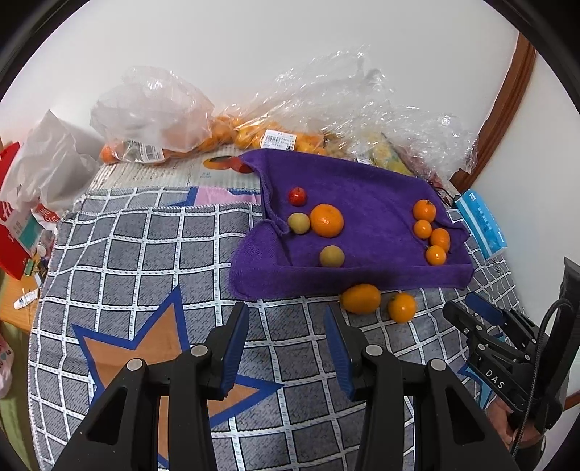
Prompt: Next, the distance between the spot at pixel (273, 174) and the spot at pixel (247, 350). In millimetres, please. A rough figure will do.
Response: ~230mm.

Prompt: Looking at this photo, what's the depth of the spot at pixel (294, 197), in millimetres? A rough figure will do.
Response: ~279mm.

Prompt: Which is closer to where the photo was taken from, the spot at pixel (247, 350) or the spot at pixel (475, 215)?
Response: The spot at pixel (247, 350).

